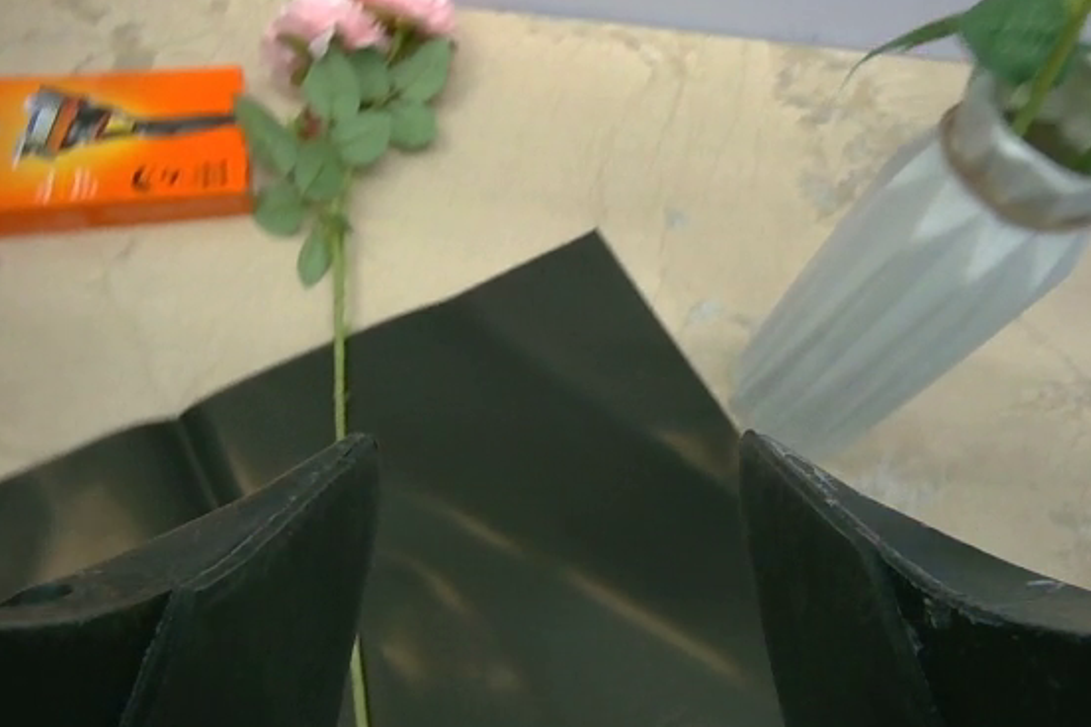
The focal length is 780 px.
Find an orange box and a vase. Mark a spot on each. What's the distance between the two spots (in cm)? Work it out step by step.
Orange box: pixel (56, 153), depth ≈ 44.7 cm
Vase: pixel (969, 226), depth ≈ 26.7 cm
Offset across the image ≈ 44.2 cm
Depth offset = 44.7 - 26.7 = 18.0 cm
Total distance = sqrt(offset across the image^2 + depth offset^2) = sqrt(44.2^2 + 18.0^2) = 47.7 cm
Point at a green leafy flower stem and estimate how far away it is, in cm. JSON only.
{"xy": [366, 97], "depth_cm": 49.6}
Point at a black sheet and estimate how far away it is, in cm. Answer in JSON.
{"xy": [560, 623], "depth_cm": 38.6}
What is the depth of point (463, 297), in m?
0.46
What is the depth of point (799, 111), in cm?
57.0
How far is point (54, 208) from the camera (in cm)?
43.3
